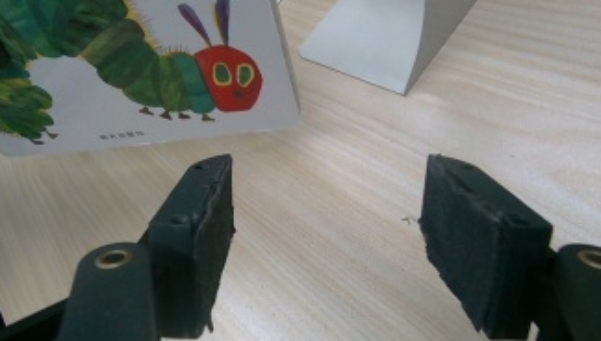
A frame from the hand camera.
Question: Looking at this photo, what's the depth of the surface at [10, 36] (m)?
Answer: 0.161 m.

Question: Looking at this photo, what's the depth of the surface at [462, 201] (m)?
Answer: 0.079 m.

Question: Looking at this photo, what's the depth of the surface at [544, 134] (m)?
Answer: 0.180 m.

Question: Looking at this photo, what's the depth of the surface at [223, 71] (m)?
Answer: 0.178 m.

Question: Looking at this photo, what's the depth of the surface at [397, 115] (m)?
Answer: 0.212 m.

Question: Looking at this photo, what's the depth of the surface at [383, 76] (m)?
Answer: 0.226 m.

